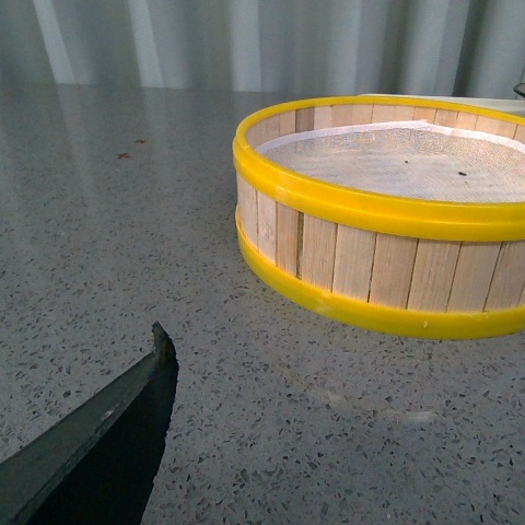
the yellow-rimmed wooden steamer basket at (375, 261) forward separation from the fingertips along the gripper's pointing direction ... 8.7 centimeters.
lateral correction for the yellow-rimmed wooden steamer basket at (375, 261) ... Right.
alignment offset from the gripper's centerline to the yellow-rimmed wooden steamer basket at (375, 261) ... 1.7 centimeters to the right and 2.2 centimeters down.
